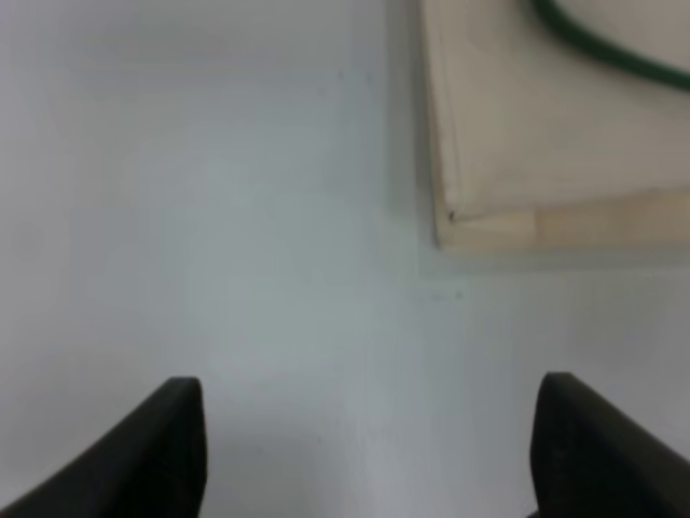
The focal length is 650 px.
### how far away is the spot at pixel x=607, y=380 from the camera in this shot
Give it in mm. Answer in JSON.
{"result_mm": 389}

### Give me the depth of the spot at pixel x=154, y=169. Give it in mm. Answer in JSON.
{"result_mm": 429}

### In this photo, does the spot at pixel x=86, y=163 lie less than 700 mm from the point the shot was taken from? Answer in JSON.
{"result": true}

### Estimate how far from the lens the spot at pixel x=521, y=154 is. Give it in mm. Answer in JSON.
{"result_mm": 376}

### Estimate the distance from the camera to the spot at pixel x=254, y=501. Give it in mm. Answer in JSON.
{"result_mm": 374}

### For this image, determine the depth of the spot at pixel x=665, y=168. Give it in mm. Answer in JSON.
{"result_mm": 365}

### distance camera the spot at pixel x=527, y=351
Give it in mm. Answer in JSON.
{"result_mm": 394}

